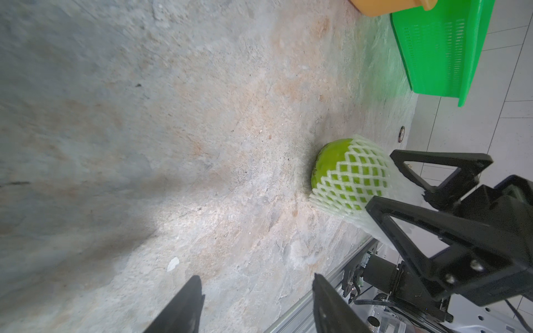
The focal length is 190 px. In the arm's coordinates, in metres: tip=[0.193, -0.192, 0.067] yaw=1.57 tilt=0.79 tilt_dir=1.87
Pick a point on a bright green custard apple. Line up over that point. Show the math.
Bright green custard apple: at (332, 164)
Where the gripper would land: (205, 235)
Error right in the picture ≈ 0.129 m
Error up in the picture ≈ 0.034 m
Picture right, in the arm's axes = (cos(yaw), sin(yaw)) = (cos(1.57), sin(1.57)) = (0.001, 1.000)
Picture up, in the arm's axes = (-sin(yaw), cos(yaw)) = (-1.000, 0.001)
Move = error right × picture right + error up × picture up = 0.129 × (0.001, 1.000) + 0.034 × (-1.000, 0.001) = (-0.034, 0.129) m
New position = tip + move = (0.193, -0.192) + (-0.034, 0.129) = (0.159, -0.063) m
Distance to move = √((-0.034)² + 0.129²) = 0.133 m
Lined up already (within 0.02 m)? 0.133 ≥ 0.02, so no
